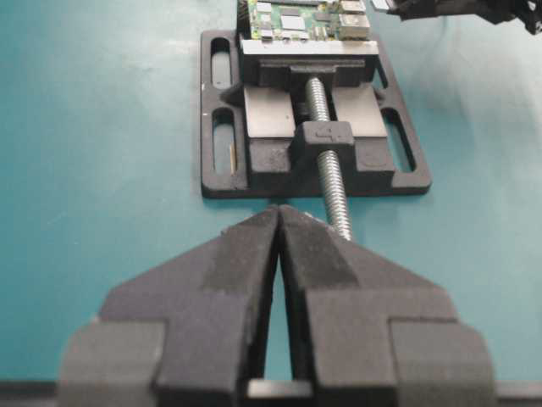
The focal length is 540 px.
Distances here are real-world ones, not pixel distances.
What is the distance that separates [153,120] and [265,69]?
0.10m

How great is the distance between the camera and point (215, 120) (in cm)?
42.7

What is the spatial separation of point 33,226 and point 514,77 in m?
0.43

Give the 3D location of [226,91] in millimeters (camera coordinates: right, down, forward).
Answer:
(-28, -86, 427)

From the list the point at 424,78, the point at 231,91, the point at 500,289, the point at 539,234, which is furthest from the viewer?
the point at 424,78

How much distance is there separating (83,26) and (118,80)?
8.9 cm

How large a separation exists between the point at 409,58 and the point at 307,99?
0.534ft

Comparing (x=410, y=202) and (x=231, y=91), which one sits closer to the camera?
(x=410, y=202)

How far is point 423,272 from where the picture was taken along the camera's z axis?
13.74 inches

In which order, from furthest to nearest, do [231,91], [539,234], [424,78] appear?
[424,78] → [231,91] → [539,234]

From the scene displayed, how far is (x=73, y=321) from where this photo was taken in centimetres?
31.0

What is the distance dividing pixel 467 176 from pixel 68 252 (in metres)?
0.29

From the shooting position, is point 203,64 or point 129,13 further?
point 129,13

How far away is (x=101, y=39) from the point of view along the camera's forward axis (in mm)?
487

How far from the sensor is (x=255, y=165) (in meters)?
0.36

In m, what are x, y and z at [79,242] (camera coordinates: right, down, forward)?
(-0.116, 0.027, 0.344)

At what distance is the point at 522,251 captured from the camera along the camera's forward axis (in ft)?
1.20

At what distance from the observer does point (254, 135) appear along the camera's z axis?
0.38 m

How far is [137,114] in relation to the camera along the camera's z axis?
42.6cm

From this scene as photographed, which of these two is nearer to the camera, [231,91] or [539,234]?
[539,234]

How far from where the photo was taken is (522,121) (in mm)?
453

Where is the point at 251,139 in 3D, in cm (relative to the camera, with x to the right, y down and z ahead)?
(-0.7, -4.2, 37.4)

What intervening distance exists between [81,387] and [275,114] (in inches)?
13.24
